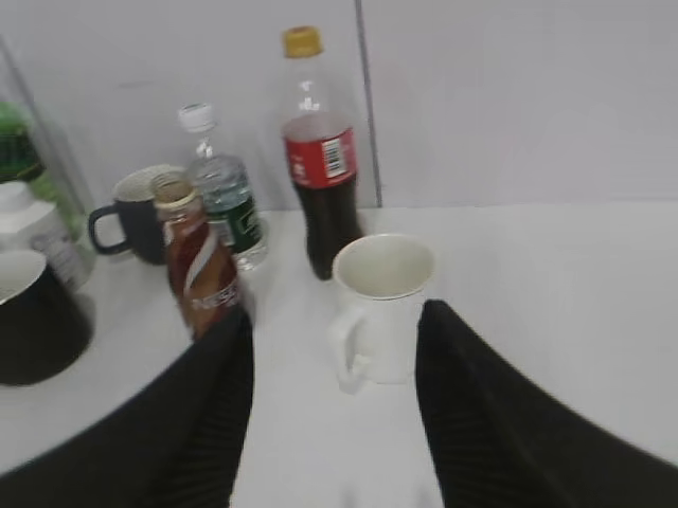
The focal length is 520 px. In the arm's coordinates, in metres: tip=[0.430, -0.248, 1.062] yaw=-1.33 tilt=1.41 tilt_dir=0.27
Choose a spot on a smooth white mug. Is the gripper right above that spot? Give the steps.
Smooth white mug: at (381, 307)
Spot straight below the gripper: below the image
Offset right in the image ≈ 0.013 m
Offset up in the image ≈ 0.186 m
Image right, in the arm's axes = (cos(yaw), sin(yaw)) = (cos(-1.33), sin(-1.33)) = (0.238, -0.971)
Image up, in the arm's axes = (-sin(yaw), cos(yaw)) = (0.971, 0.238)
Move = offset right × image right + offset up × image up = 0.013 × (0.238, -0.971) + 0.186 × (0.971, 0.238) = (0.184, 0.032) m
New position = tip + move = (0.430, -0.248) + (0.184, 0.032) = (0.614, -0.216) m
Distance to move = √(0.184² + 0.032²) = 0.187 m
Lined up (within 0.02 m)? 0.187 ≥ 0.02, so no
